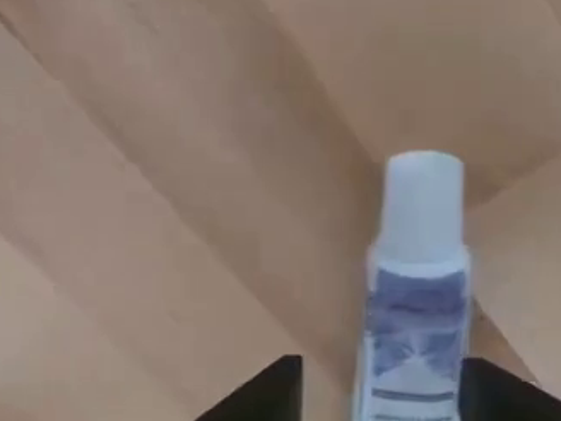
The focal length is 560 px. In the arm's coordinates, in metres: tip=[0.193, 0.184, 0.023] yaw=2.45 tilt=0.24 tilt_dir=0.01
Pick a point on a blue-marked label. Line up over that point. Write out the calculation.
Blue-marked label: at (411, 361)
Where the gripper would land: (402, 316)
Error right in the picture ≈ 0.003 m
Error up in the picture ≈ -0.013 m
Picture right, in the arm's axes = (cos(yaw), sin(yaw)) = (cos(2.45), sin(2.45)) = (-0.770, 0.638)
Picture up, in the arm's axes = (-sin(yaw), cos(yaw)) = (-0.638, -0.770)
Move = error right × picture right + error up × picture up = 0.003 × (-0.770, 0.638) + (-0.013) × (-0.638, -0.770) = (0.006, 0.012) m
Target = tip + move = (0.193, 0.184) + (0.006, 0.012) = (0.199, 0.196) m
Length of the move = √(0.006² + 0.012²) = 0.013 m
Lined up before moving (within 0.02 m)? 0.013 < 0.02, so yes
